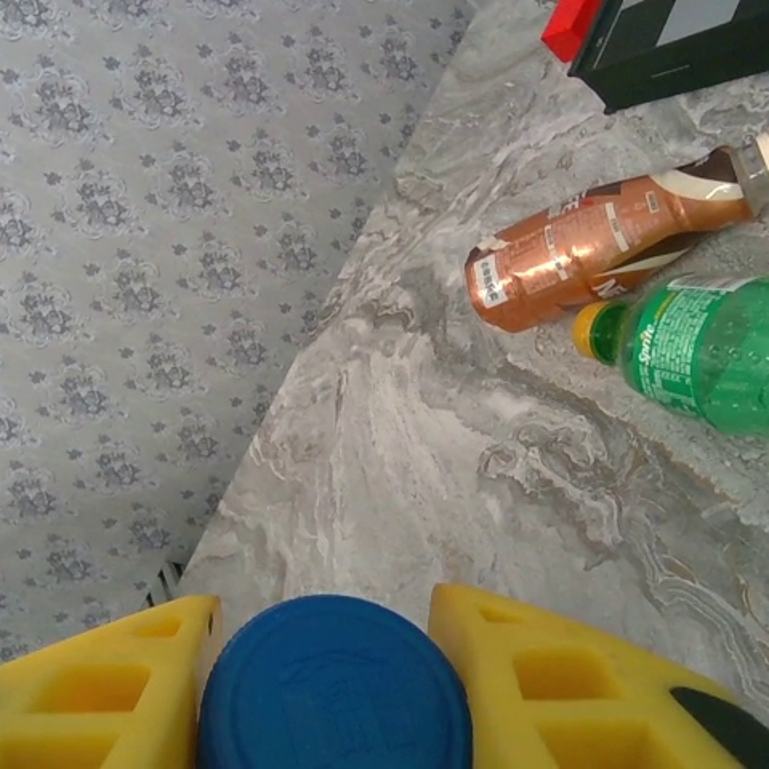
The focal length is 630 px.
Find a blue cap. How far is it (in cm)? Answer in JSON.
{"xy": [327, 681], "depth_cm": 7.0}
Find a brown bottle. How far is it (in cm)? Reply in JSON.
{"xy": [588, 249], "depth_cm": 30.7}
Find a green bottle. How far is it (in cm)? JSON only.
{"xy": [726, 351], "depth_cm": 22.1}
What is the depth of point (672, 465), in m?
0.280
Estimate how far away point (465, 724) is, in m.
0.065
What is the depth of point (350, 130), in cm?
66.1
